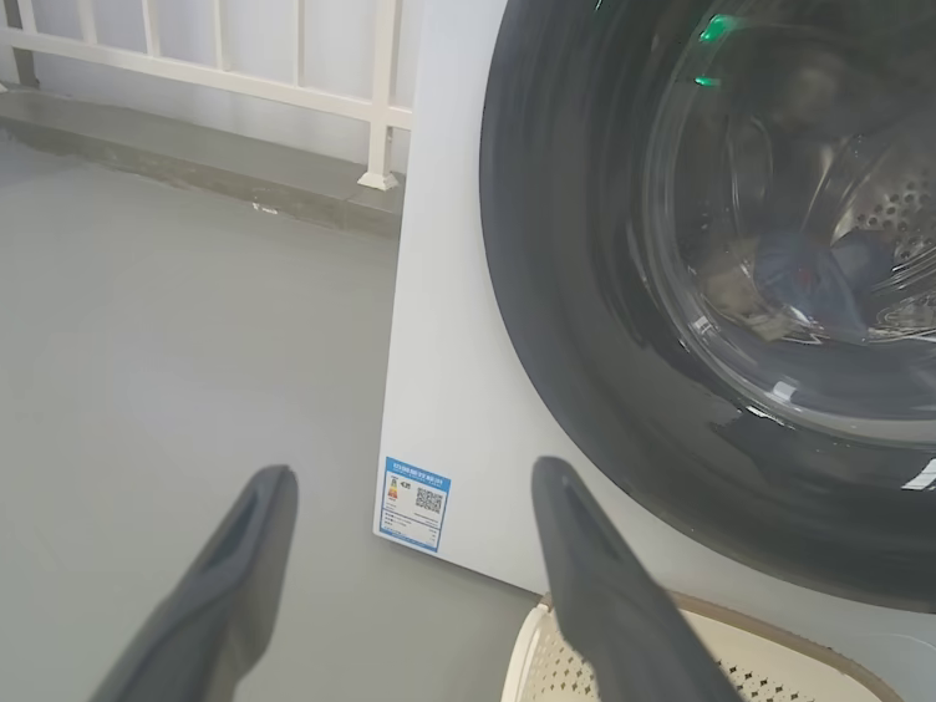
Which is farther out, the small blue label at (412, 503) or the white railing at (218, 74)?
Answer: Farther: the white railing
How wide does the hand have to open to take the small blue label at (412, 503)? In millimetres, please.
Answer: I'd estimate 66 millimetres.
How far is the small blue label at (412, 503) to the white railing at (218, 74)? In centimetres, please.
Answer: I get 98.0 centimetres.
